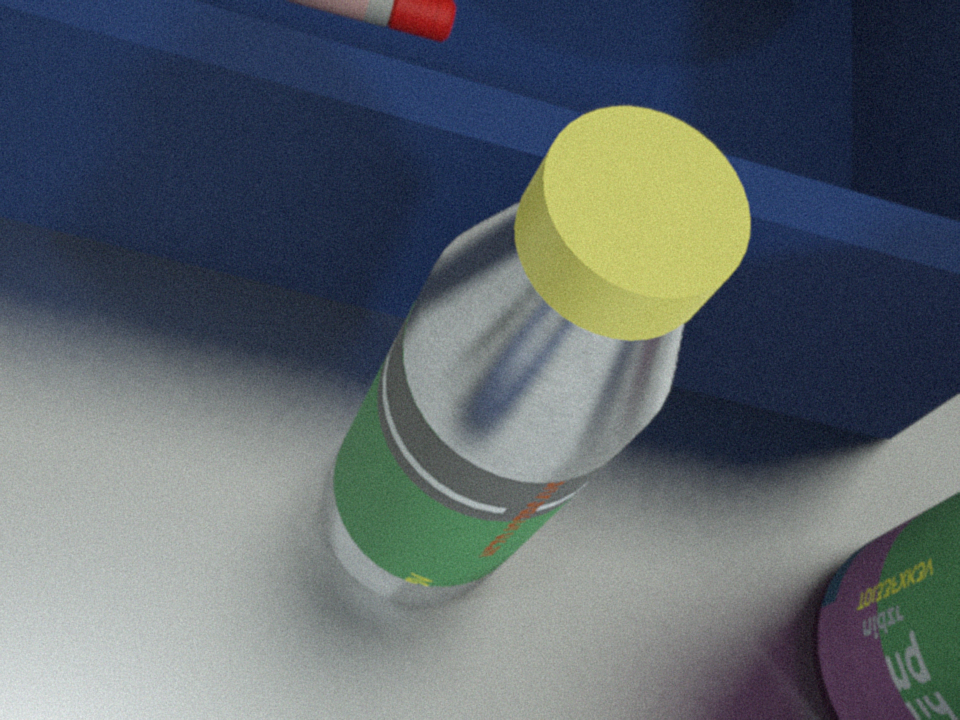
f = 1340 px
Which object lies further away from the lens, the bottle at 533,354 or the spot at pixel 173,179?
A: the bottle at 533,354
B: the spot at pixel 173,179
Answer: B
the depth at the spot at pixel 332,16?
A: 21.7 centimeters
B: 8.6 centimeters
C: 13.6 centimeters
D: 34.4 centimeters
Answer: D
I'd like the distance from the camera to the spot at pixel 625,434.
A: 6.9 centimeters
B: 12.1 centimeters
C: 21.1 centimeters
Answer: C
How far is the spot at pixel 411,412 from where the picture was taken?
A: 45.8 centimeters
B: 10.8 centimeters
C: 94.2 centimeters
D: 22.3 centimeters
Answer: D
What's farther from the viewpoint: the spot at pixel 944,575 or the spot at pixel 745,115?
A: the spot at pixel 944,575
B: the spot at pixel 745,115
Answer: B
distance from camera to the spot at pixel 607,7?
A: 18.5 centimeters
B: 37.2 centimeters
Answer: B
